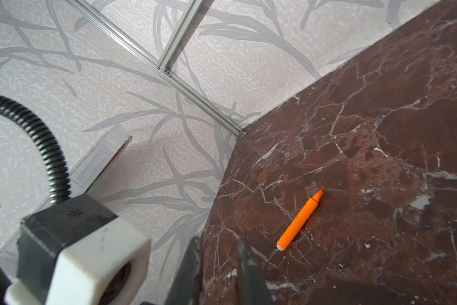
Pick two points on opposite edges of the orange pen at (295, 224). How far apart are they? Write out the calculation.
Actual span ≈ 12.0 cm
Edge pixels: (278, 249), (322, 189)
Span in pixels = √((322 - 278)² + (249 - 189)²) = 74 px
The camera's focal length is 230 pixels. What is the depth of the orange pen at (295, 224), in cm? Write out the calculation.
Distance from the camera = focal length · actual span / span in pixels = 230 · 12.0 / 74 = 37.3 cm
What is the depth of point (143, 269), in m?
0.105
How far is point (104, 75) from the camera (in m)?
0.770
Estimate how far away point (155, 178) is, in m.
0.730
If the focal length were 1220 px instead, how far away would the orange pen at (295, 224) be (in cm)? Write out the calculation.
Distance from the camera = focal length · actual span / span in pixels = 1220 · 12.0 / 74 = 197.8 cm
